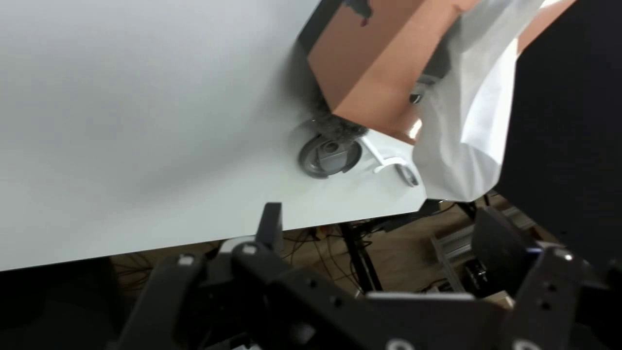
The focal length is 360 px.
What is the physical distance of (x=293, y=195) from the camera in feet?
1.841

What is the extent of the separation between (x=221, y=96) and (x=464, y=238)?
2.599 meters

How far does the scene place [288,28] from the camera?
0.353m

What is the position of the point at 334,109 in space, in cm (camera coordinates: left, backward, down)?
(-1.7, -29.0, -5.5)

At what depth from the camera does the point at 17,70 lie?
1.024 feet

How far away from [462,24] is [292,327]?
0.247m

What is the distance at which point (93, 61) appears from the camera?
1.064 ft

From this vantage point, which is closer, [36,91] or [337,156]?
[36,91]

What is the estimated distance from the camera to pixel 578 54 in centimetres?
52.6

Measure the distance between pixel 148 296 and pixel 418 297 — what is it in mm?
71

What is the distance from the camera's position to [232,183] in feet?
1.636

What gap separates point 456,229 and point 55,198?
2552mm

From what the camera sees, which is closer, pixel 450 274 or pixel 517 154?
pixel 517 154

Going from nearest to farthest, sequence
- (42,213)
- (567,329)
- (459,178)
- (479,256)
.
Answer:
(567,329), (479,256), (459,178), (42,213)

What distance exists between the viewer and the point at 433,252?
2.757 meters

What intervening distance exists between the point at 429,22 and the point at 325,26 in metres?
0.107

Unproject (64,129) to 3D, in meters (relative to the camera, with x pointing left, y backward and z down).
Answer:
(0.255, -0.366, -0.049)

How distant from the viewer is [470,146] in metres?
0.238

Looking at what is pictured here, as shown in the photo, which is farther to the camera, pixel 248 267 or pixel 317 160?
pixel 317 160

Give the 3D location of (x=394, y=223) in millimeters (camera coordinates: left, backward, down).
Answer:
(-426, -1859, 242)

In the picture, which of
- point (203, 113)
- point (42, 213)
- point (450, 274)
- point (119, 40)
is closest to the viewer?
point (119, 40)

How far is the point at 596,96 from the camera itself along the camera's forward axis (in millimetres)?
522

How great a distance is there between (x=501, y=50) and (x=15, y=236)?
1.890ft
